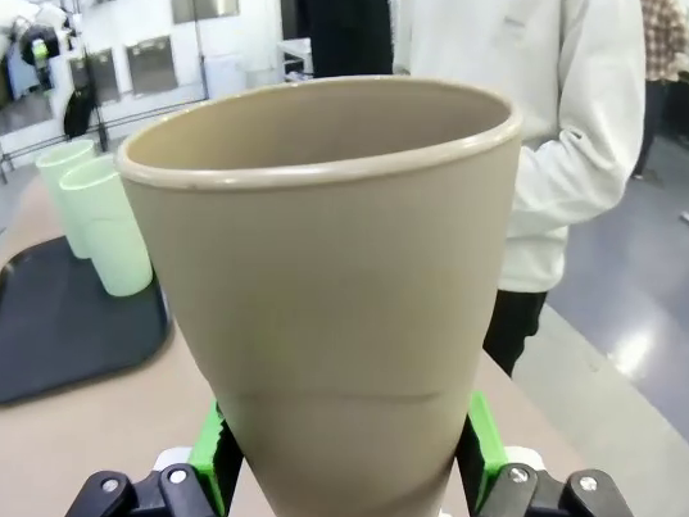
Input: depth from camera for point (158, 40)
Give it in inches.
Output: It's 140.9 in away.
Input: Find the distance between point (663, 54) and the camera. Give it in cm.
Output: Maybe 245.0 cm.
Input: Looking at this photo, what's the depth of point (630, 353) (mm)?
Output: About 1570 mm.
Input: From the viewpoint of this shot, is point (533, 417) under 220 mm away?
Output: no
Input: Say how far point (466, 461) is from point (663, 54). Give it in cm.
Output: It comes to 350.3 cm.
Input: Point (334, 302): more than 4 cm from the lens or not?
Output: yes
